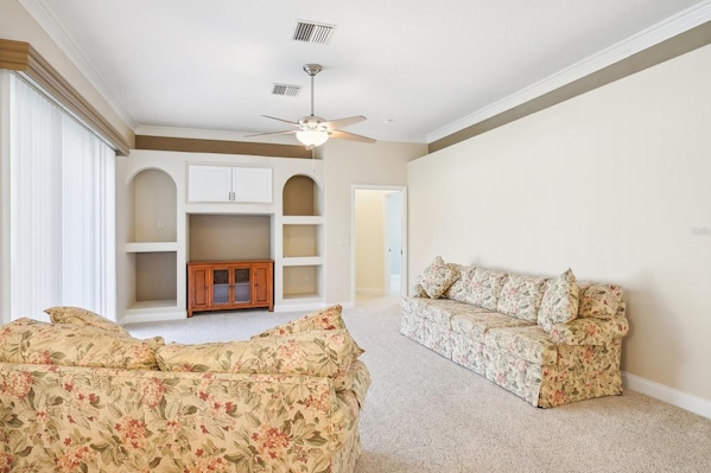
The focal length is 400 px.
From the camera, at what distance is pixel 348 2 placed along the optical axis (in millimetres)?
2811

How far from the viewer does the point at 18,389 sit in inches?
61.2

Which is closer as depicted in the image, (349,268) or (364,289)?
(349,268)

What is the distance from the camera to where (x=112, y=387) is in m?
1.54

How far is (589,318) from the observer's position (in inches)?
123

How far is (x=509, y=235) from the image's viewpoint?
15.0 feet

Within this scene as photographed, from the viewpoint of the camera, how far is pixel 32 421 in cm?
158

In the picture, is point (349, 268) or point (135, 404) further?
point (349, 268)

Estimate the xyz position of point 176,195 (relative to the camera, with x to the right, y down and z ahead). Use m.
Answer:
(-2.86, -0.67, 6.39)

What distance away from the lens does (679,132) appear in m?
2.89

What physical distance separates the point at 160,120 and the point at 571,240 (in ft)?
18.0

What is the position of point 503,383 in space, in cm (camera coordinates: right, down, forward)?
(119, 118, 326)

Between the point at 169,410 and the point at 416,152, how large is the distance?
597 centimetres

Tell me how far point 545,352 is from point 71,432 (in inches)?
111

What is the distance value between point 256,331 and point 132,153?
3.12 meters

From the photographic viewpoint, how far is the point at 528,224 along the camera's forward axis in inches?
169

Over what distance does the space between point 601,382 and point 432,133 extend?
177 inches

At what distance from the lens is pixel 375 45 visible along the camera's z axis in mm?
3457

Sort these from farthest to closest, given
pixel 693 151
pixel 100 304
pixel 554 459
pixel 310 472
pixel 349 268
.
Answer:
pixel 349 268 → pixel 100 304 → pixel 693 151 → pixel 554 459 → pixel 310 472

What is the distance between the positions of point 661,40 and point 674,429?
287 centimetres

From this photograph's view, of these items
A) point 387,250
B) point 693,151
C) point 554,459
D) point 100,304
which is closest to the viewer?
point 554,459

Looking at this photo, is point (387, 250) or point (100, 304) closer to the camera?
point (100, 304)

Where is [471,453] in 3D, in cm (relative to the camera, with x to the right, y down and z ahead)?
(67, 126, 235)
